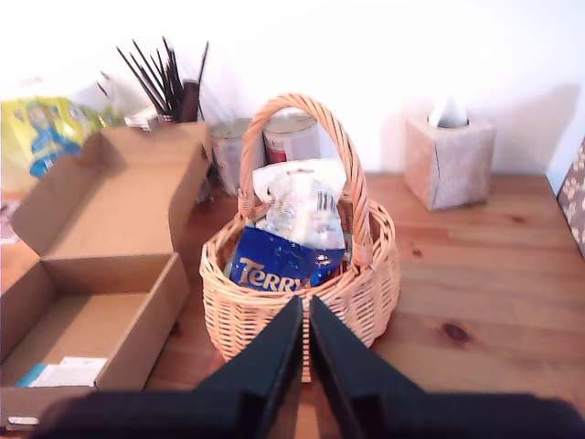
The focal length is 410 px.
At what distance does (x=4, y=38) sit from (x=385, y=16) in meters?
0.77

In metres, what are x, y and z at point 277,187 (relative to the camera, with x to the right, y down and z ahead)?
(-0.024, -0.039, 0.467)

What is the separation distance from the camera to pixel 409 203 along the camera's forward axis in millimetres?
682

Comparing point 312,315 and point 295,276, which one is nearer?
point 312,315

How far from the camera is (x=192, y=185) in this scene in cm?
59.8

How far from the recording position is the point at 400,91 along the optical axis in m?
0.69

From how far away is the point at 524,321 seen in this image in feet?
1.45

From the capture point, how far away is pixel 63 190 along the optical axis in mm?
601

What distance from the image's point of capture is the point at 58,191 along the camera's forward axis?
593 millimetres

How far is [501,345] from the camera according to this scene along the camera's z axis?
421 millimetres

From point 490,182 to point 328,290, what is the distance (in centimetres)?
48.1

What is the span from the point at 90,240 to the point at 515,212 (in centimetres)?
60.9

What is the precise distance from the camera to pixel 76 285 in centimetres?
57.2

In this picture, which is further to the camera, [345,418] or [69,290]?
[69,290]

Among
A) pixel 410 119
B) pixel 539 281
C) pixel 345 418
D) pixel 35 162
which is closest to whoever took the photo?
pixel 345 418

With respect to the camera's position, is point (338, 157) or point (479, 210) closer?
point (479, 210)

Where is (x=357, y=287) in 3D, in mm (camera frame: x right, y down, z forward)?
(51, 57, 359)

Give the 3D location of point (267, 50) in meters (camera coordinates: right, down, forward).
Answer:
(-0.054, -0.294, 0.714)

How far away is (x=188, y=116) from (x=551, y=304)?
1.991ft

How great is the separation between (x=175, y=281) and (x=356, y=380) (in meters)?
0.46

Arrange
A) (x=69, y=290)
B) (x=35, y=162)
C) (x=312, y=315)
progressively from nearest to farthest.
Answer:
(x=312, y=315) < (x=69, y=290) < (x=35, y=162)

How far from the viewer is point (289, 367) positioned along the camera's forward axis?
0.10 metres

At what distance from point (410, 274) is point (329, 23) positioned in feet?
1.37
